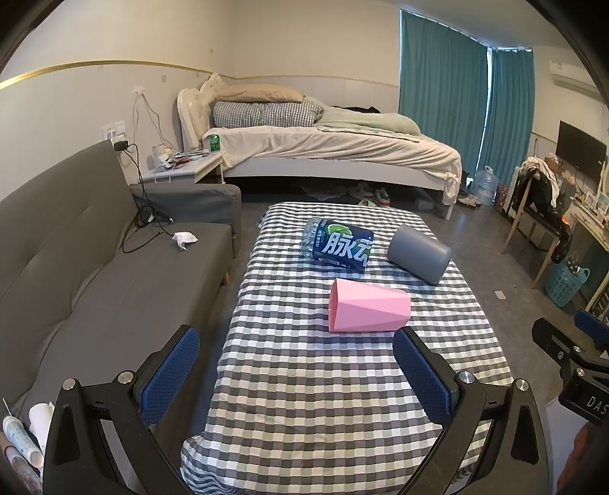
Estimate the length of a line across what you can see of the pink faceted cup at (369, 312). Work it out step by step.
Physical size ≈ 5.8 cm
Edge pixels: (369, 283), (369, 332)
Apparent size = 332 - 283 = 49 px
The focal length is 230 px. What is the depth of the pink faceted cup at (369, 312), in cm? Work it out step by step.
Depth = focal length × physical size / apparent size = 230 × 5.8 / 49 = 27.2 cm
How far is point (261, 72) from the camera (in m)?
2.211
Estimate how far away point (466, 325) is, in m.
0.279
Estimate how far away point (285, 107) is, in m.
1.490
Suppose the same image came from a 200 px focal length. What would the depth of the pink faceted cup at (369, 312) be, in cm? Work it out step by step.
Depth = focal length × physical size / apparent size = 200 × 5.8 / 49 = 23.7 cm
